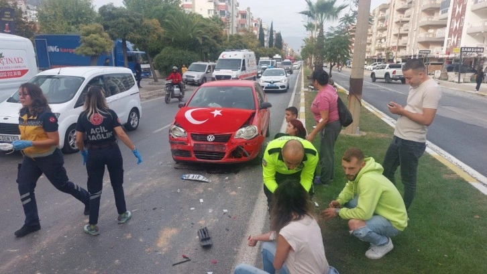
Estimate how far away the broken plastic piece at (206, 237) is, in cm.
389.6
